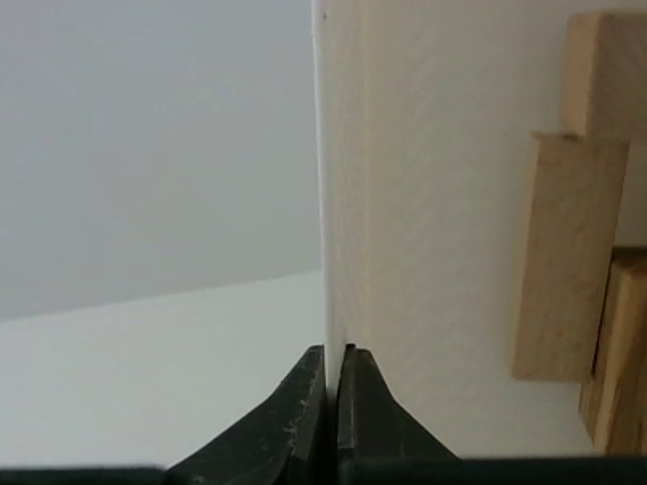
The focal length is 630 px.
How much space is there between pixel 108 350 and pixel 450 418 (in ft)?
1.855

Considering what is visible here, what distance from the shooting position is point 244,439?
8.8cm

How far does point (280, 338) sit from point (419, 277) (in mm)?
509

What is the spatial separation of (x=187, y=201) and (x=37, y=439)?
292 millimetres

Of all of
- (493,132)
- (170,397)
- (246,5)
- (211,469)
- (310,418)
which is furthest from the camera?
(170,397)

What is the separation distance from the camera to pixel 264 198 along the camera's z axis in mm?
687

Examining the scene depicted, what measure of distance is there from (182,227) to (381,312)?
1.679ft

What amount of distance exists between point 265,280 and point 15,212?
279 millimetres

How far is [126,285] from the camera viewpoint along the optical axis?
2.492 ft

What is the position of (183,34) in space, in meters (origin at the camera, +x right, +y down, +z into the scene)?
(-0.122, -0.182, 0.573)

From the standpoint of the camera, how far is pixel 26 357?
72.2 cm

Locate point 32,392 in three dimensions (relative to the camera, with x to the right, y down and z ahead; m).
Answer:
(-0.315, 0.164, 0.695)

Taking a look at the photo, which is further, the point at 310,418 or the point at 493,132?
the point at 493,132

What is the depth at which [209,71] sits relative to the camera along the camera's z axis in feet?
1.965

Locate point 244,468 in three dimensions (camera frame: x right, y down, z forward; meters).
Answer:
(-0.010, 0.027, 0.076)

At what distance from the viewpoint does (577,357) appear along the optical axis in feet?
0.735

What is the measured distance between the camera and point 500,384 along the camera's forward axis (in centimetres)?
23.5

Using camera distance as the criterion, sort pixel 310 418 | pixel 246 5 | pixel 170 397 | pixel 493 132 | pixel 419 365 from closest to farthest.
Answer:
pixel 310 418 → pixel 493 132 → pixel 419 365 → pixel 246 5 → pixel 170 397

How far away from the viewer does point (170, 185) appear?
0.671 metres

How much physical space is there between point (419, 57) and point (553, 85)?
0.046m

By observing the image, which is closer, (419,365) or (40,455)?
(419,365)

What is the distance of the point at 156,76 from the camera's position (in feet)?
1.969

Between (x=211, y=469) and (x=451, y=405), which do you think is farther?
(x=451, y=405)
